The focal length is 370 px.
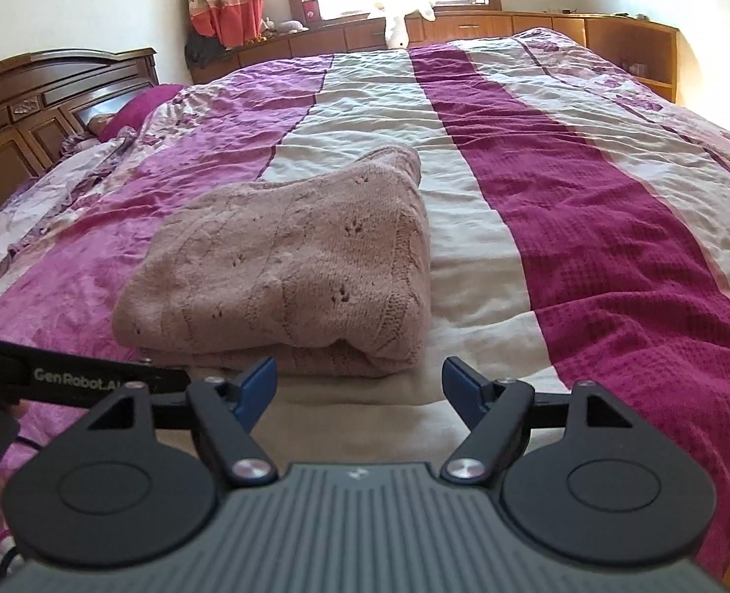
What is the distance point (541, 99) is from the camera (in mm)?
590

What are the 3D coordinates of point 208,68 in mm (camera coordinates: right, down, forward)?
(-1148, -1661, 2107)

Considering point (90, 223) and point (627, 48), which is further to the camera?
point (627, 48)

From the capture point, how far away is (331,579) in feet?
0.118

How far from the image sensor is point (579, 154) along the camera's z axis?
0.367 m

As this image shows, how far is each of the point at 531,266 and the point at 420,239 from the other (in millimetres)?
86

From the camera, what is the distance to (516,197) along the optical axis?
1.060 feet

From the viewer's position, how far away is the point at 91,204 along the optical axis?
0.636m

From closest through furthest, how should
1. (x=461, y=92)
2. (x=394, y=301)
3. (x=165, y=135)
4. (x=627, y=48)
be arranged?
(x=394, y=301) < (x=461, y=92) < (x=165, y=135) < (x=627, y=48)

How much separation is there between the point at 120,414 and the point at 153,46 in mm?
2647

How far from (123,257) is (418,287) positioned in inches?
14.96

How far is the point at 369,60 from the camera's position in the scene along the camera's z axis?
3.539ft

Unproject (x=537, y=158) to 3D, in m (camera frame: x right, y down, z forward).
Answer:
(0.203, -0.159, 0.370)

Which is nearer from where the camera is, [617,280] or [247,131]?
[617,280]

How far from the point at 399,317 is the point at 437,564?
0.449 ft

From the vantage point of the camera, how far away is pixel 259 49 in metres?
2.042

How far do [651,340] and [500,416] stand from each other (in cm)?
16.4

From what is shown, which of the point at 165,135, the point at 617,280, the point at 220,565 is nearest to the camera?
the point at 220,565

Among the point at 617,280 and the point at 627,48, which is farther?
the point at 627,48

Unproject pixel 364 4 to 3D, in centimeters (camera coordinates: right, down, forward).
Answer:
(0.4, -228.6, 218.2)

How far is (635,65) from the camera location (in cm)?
141.3

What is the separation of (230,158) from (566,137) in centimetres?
56.6

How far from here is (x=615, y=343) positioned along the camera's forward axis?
16.7 cm
